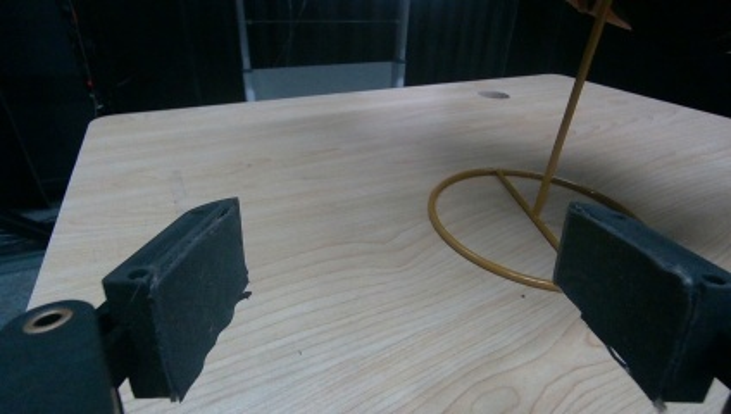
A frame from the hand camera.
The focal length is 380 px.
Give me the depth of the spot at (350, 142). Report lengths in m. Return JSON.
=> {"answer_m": 0.409}
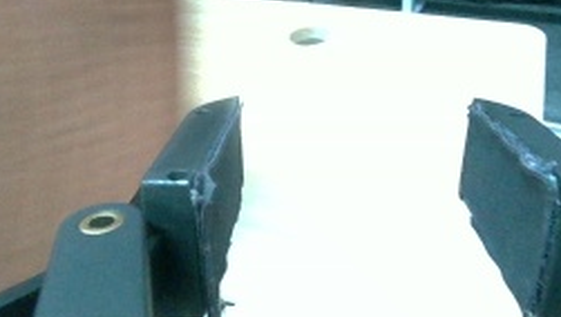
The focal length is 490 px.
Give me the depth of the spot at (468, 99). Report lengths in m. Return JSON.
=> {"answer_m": 0.434}
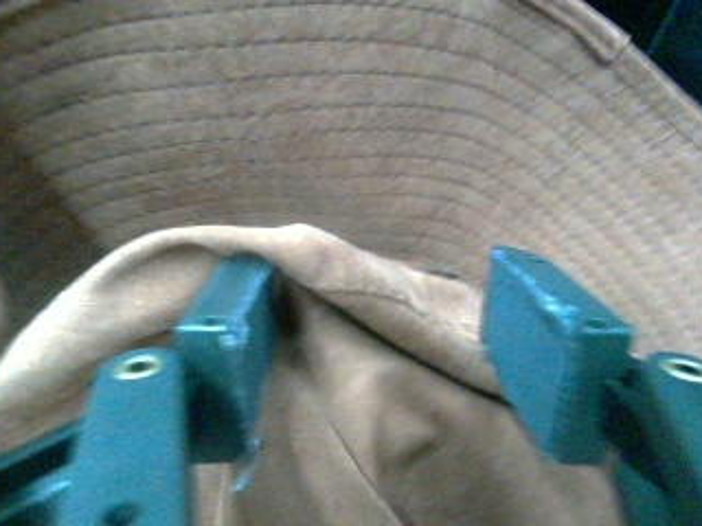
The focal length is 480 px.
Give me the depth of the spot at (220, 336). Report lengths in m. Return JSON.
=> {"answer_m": 0.070}
